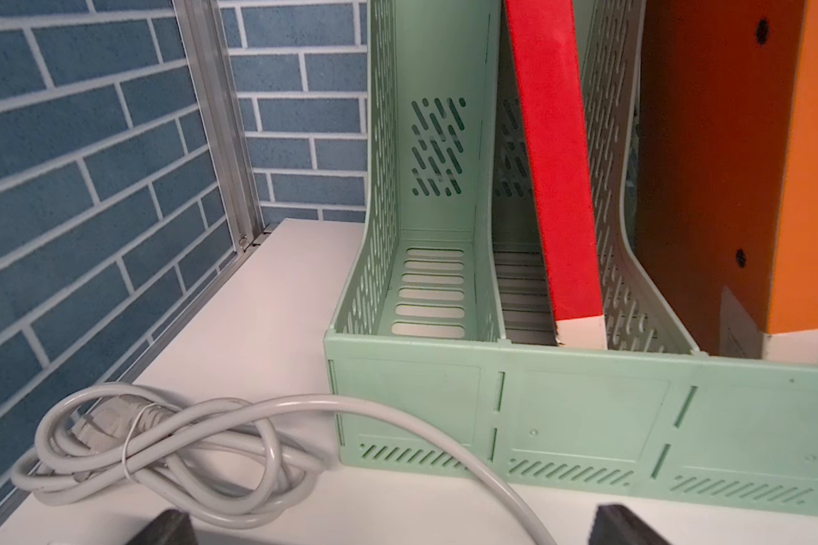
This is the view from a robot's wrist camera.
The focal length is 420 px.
gripper translation to the orange case @ column 752, row 112 (millimetres; count right and down and forward as positive): +138, -64, +108
